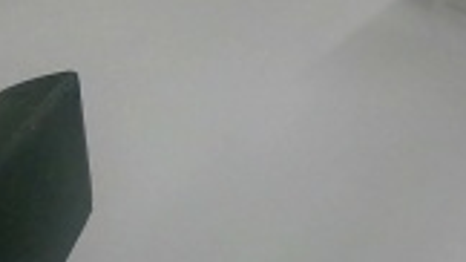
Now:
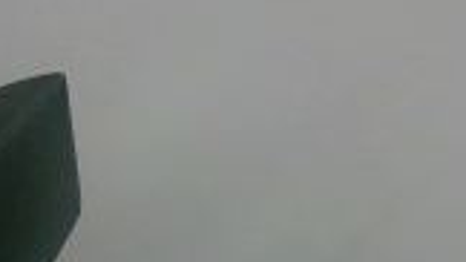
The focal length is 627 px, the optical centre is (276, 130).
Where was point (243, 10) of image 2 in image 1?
[185, 184]
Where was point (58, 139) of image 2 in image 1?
on the gripper
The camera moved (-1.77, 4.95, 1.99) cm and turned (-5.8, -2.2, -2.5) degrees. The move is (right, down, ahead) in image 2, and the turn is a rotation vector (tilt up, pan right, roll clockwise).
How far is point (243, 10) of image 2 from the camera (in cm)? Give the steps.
Same point in image 1: (185, 184)
Lens distortion: small
With the camera's turn undone = (185, 184) rotated by (5.8, 2.2, 2.5) degrees = (209, 117)
Shift in y = 117 - 10 = 107 px
Pixels from centre = 117 - 130 = -13 px
Depth = (focal length * move down - pixels from centre * move ahead) / shift = (627 * 4.95 - (-13) * 1.99) / 107 = (3103.65 - (-25.87)) / 107 = 3129.52 / 107 = 29.2 cm
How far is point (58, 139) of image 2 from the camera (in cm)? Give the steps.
Same point in image 1: it moves with the camera, so can't triangulate
Depth by eye ~ 9.2 cm
